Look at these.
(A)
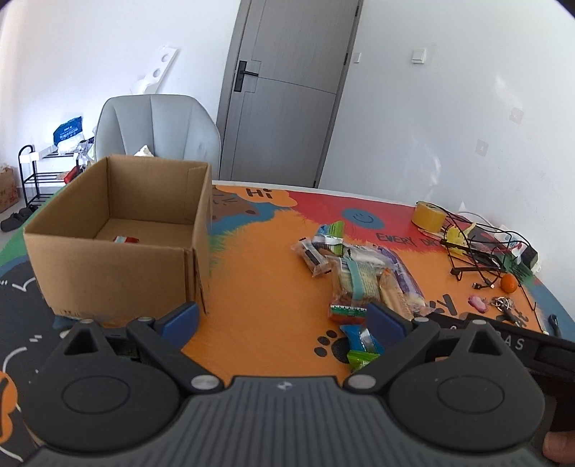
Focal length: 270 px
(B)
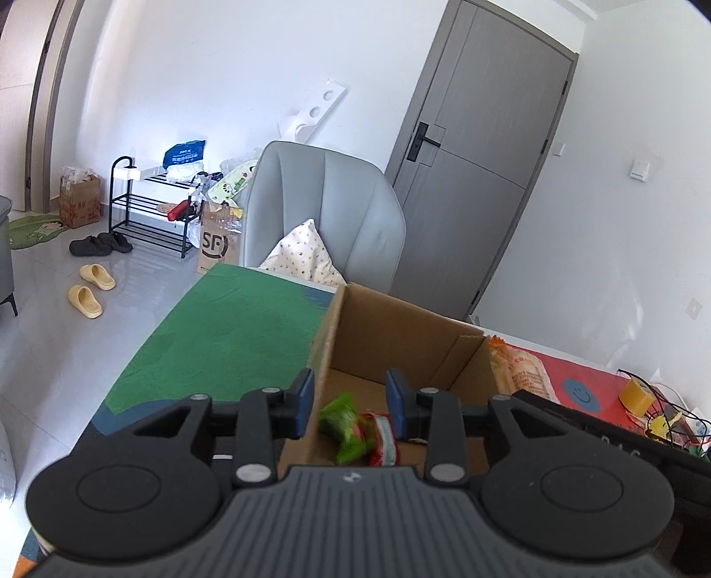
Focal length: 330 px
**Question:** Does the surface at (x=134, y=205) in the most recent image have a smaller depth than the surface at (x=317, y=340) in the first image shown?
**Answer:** No.

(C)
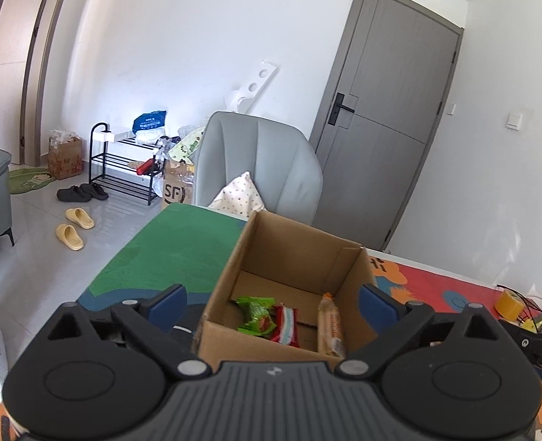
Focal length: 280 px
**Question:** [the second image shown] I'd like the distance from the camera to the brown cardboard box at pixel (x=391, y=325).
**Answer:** Roughly 0.31m.

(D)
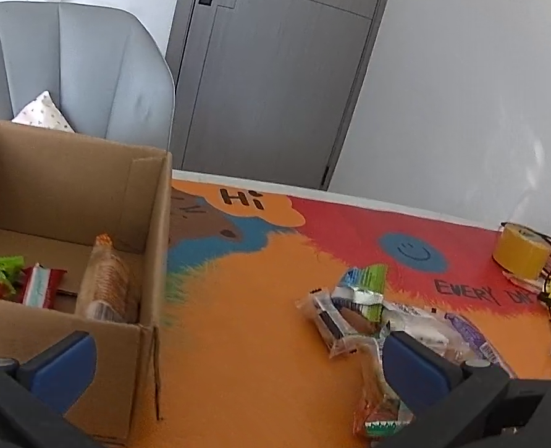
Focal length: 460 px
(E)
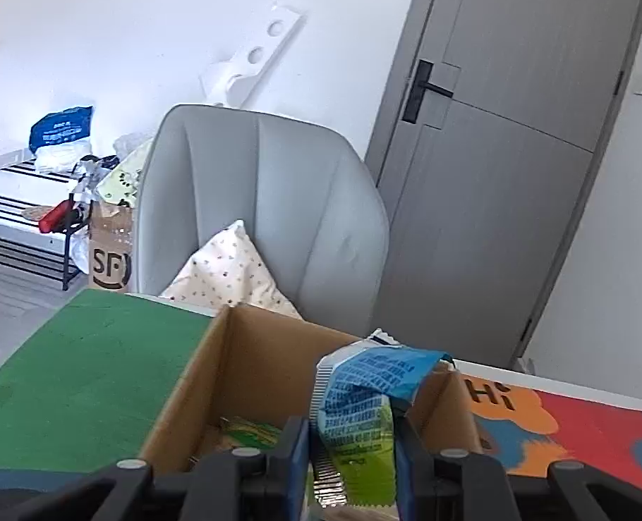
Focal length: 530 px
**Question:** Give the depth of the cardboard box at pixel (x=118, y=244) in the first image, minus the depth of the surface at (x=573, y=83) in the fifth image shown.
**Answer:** -1.58m.

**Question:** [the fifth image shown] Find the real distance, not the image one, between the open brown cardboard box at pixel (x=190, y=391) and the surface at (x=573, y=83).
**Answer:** Roughly 1.95m.

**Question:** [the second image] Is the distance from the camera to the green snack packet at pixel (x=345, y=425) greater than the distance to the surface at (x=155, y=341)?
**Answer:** No.

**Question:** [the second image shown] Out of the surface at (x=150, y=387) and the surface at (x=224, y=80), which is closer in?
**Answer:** The surface at (x=150, y=387).

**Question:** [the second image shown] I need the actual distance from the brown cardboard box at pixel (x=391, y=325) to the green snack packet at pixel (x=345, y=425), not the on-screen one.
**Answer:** Roughly 0.10m.

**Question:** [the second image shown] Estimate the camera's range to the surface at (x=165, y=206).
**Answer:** Roughly 1.78m.

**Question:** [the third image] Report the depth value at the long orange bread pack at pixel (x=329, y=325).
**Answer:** Roughly 0.28m.

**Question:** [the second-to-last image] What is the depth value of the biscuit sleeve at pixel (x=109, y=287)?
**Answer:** Roughly 0.27m.

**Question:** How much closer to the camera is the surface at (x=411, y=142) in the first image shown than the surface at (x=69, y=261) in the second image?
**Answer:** 0.24m.

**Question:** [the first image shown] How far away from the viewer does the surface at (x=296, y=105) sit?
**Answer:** Roughly 1.80m.

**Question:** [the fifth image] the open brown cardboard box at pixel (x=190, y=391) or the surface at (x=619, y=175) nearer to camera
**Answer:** The open brown cardboard box at pixel (x=190, y=391).

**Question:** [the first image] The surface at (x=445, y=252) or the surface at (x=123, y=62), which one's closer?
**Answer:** The surface at (x=445, y=252).

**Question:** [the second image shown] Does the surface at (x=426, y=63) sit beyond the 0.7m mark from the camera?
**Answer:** Yes.

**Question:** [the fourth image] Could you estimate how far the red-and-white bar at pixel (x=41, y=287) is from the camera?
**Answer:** Roughly 0.27m.

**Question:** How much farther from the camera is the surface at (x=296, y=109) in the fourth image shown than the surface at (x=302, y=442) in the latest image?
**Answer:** 1.93m.

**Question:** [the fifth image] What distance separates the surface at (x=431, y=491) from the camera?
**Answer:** Roughly 0.10m.

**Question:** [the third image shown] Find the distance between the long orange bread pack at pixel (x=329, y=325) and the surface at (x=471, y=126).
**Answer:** Roughly 1.66m.

